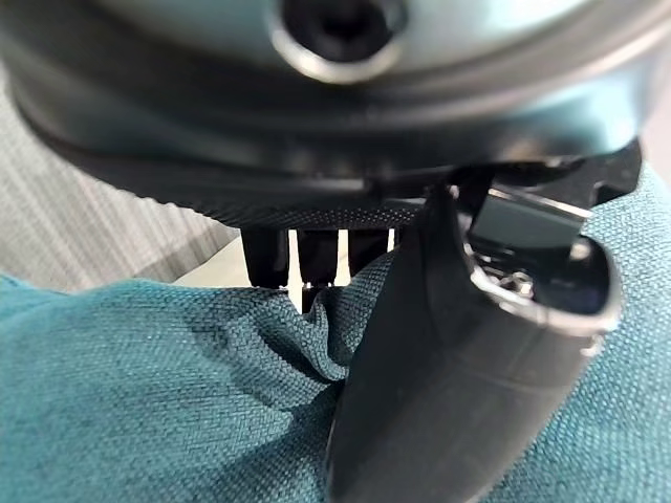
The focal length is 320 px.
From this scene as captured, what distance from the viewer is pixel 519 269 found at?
0.06 metres

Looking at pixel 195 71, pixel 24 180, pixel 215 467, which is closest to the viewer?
pixel 195 71

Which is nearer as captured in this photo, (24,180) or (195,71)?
(195,71)

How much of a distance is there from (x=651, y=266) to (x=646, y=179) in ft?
0.08

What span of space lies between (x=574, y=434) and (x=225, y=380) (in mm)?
89

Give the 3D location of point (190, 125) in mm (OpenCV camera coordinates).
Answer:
(-26, -22, 52)

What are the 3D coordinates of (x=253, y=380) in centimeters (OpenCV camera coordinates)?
(-2.4, 2.9, 7.8)

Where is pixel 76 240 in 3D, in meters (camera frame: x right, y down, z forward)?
(-0.545, -0.046, 0.630)

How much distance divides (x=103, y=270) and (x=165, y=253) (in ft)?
0.40

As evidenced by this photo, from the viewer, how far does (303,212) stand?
0.08 metres

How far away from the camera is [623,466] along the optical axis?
7.7 centimetres

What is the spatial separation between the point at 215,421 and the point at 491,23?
3.65 inches

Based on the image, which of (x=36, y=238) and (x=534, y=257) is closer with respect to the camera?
(x=534, y=257)

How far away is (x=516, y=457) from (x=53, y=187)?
803mm

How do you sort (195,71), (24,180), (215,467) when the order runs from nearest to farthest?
(195,71) < (215,467) < (24,180)

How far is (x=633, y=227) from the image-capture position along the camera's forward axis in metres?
0.09

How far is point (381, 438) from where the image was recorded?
72 mm

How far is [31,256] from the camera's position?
57.2cm

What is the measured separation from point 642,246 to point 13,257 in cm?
81.3

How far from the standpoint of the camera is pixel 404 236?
7.3cm

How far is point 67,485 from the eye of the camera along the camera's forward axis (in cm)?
7.9

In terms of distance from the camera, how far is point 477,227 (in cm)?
6.1
